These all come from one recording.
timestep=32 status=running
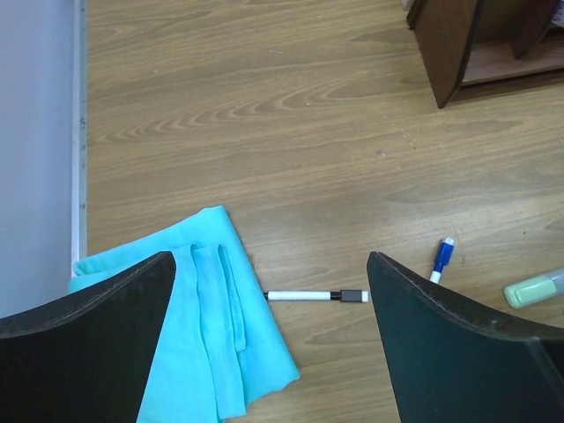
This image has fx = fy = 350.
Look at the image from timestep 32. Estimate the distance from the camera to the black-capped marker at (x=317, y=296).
14.5 in.
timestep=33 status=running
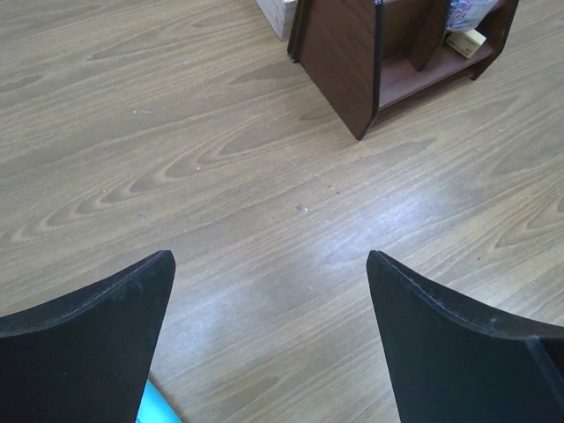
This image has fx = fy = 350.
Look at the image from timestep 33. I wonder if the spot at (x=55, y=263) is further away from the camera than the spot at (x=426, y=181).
No.
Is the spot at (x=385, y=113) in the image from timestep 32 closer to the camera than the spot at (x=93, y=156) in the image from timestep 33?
No.
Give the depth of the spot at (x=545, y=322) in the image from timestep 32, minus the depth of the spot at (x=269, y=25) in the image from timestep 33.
-2.3 in.
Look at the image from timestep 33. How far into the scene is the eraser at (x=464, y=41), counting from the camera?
13.8 in.
